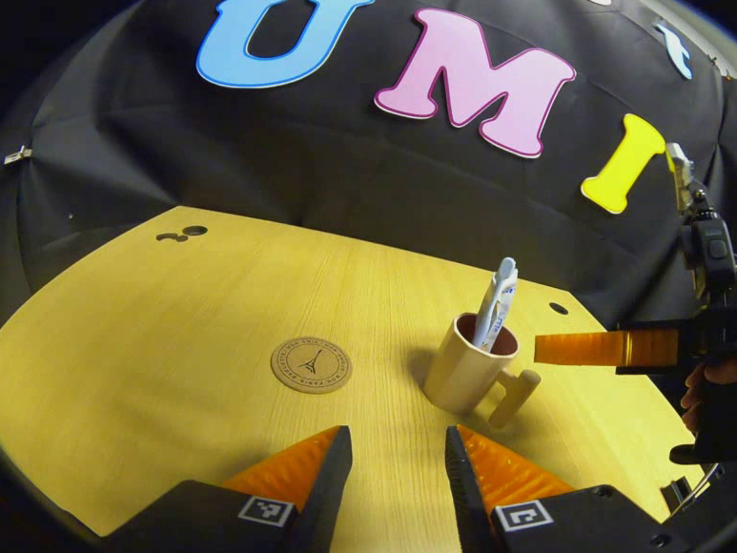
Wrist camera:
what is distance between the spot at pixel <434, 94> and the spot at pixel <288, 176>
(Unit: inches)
about 13.8 inches
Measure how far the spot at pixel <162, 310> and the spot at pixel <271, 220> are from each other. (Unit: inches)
about 15.8 inches
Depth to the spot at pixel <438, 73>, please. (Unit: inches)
about 17.5 inches
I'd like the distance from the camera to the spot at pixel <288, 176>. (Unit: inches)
about 24.0 inches
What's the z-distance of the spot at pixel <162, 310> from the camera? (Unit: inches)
about 13.4 inches
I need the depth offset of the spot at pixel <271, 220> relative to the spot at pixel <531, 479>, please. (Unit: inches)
about 23.9 inches
